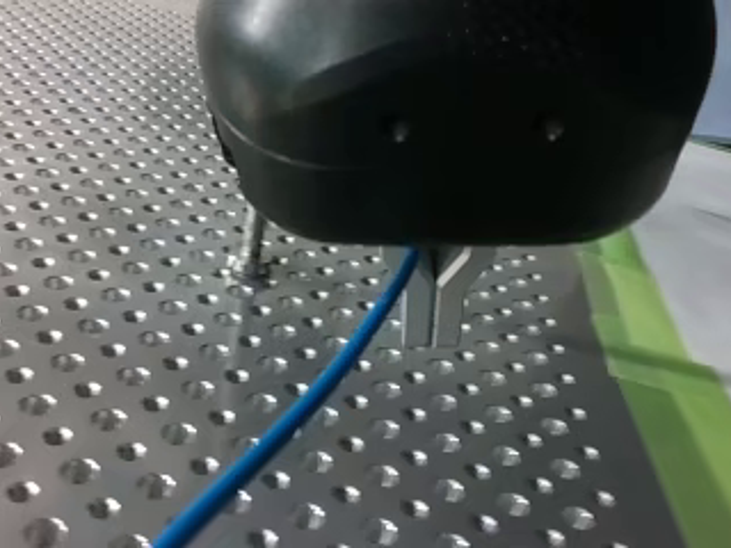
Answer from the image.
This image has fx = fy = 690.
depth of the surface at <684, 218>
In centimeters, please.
approximately 47.7 centimeters
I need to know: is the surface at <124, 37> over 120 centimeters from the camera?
no
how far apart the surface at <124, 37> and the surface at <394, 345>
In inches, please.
approximately 15.0 inches
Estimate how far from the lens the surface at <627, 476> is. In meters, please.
approximately 0.227 meters
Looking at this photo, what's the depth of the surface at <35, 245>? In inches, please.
approximately 10.6 inches
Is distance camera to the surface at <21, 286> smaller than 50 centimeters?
yes
